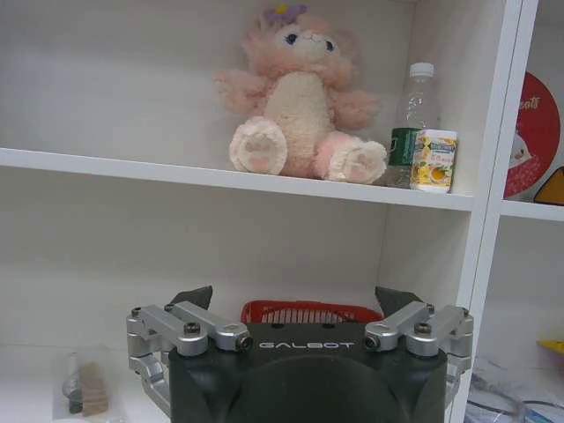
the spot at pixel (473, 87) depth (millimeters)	426
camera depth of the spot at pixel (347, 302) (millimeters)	664
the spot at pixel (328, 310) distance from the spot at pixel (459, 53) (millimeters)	466
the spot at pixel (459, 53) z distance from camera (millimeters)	463
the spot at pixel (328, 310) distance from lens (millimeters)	649
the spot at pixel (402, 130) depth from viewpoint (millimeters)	493
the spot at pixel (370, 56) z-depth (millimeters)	610
